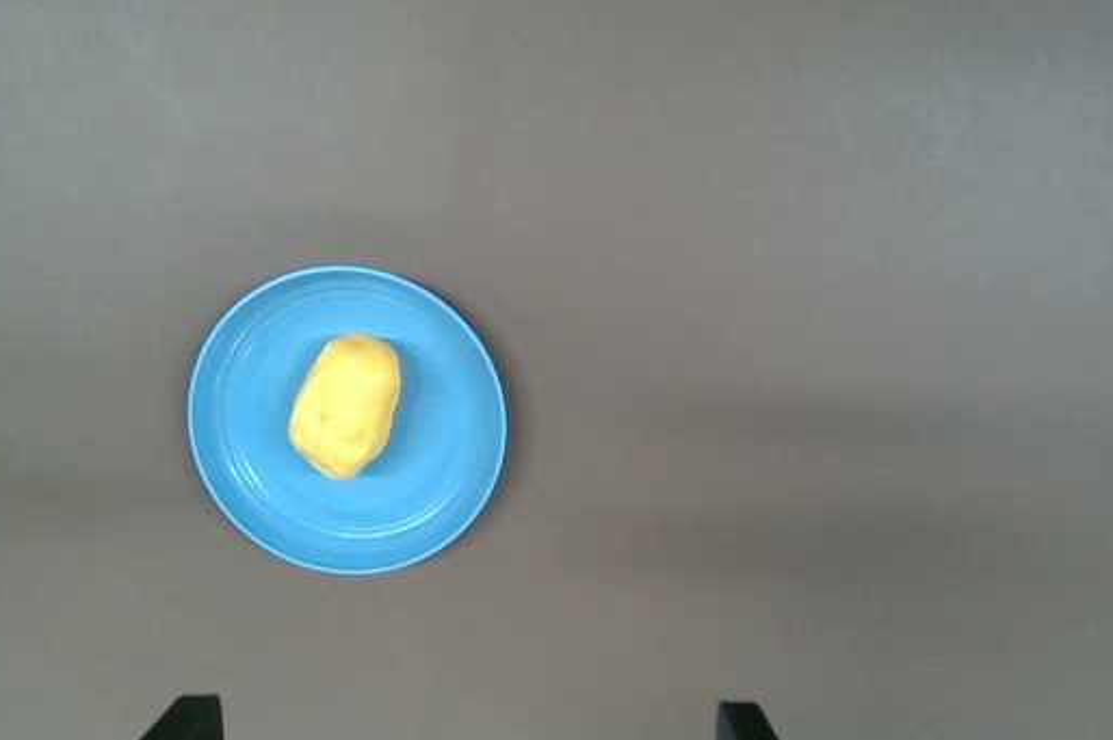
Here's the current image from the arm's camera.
- Of the plate at 390,518 and the potato, which is smaller once you account for perspective?
- The potato.
- Which way in the image, up or down, should the robot move the plate at 390,518 to put it at the potato?
- Up.
